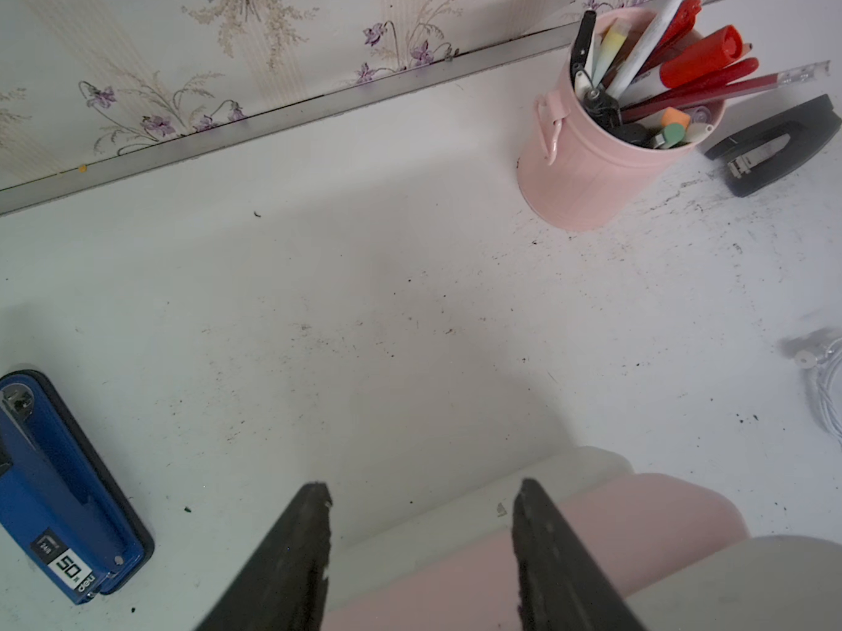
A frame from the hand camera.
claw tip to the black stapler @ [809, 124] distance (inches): 16.9
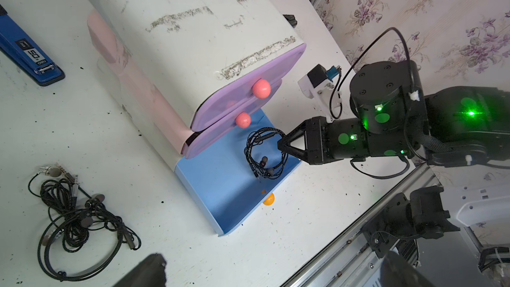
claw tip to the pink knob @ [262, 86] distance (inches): 8.2
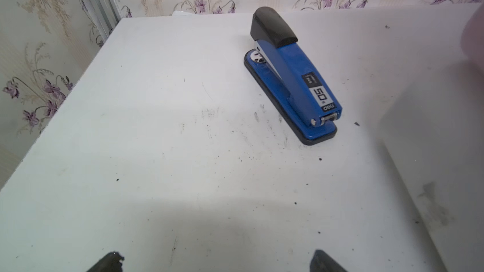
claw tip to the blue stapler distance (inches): 6.7
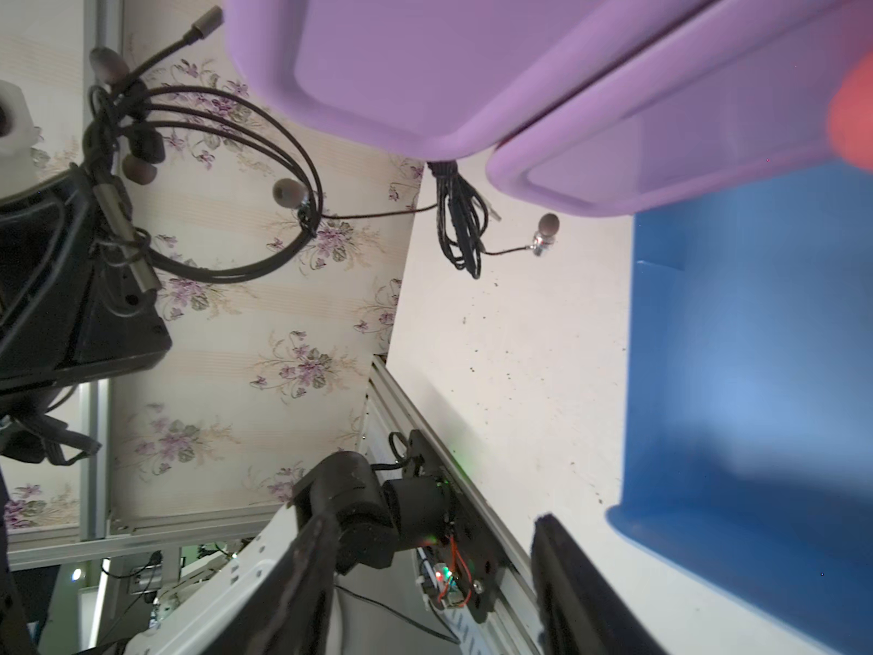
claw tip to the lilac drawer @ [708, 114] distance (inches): 4.7
